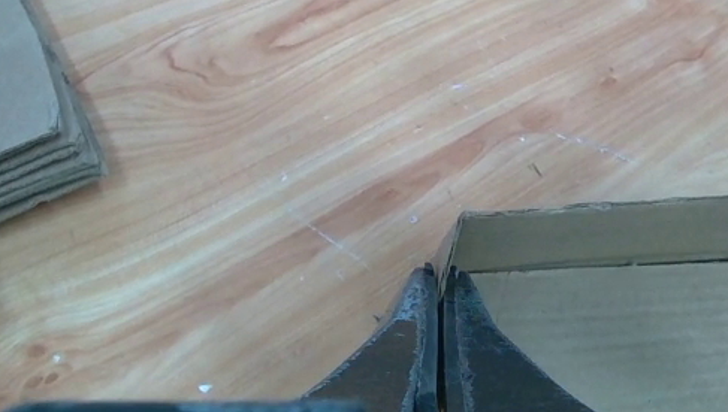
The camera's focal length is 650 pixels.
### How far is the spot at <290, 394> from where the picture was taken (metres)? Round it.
about 0.24 metres

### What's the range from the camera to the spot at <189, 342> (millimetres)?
about 245 millimetres

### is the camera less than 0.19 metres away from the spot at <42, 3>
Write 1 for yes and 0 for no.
0

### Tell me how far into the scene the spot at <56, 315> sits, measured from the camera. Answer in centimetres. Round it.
about 25 centimetres

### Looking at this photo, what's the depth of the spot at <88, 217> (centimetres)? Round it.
about 26 centimetres

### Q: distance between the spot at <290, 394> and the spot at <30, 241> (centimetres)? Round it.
about 11 centimetres

